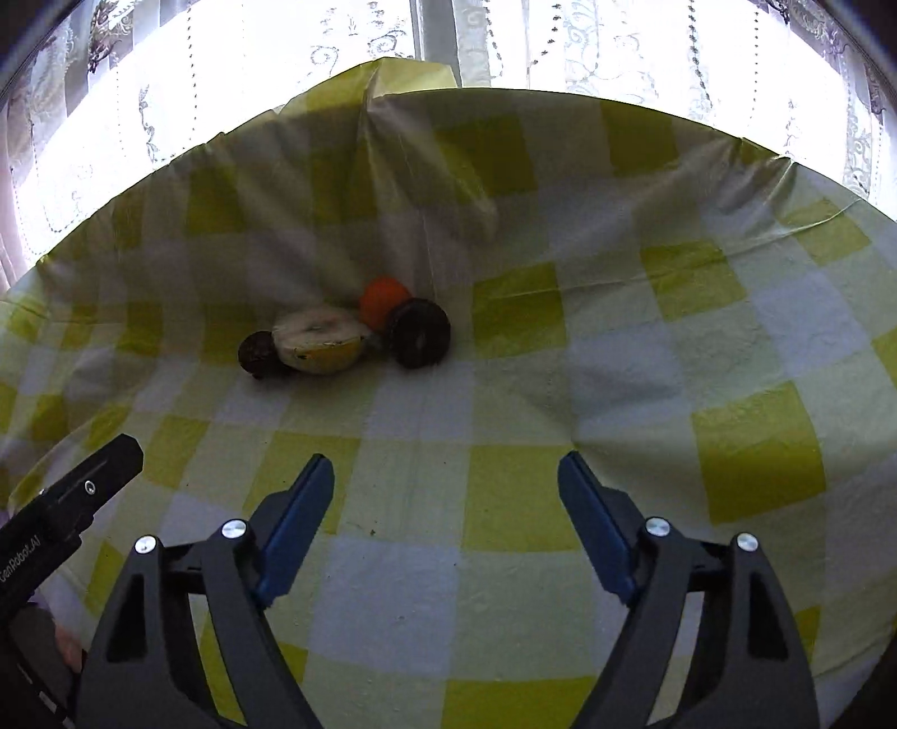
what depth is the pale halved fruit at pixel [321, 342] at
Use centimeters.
19.1 cm
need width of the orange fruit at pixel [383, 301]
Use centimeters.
3.4 cm
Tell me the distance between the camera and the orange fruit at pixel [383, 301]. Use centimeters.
20.6 cm
